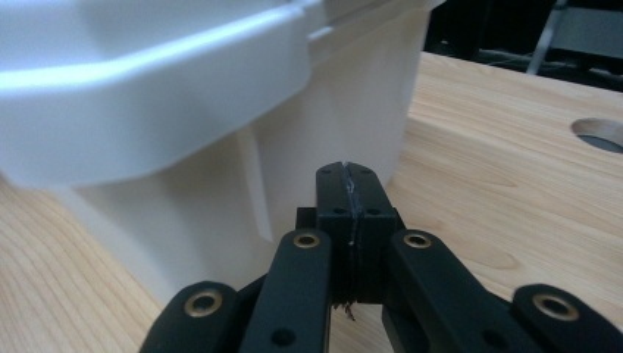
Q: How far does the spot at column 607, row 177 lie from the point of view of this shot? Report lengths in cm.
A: 21.2 cm
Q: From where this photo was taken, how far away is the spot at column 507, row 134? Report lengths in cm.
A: 25.3 cm
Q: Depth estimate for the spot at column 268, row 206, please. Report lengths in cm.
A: 9.0 cm
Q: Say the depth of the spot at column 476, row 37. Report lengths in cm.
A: 137.2 cm
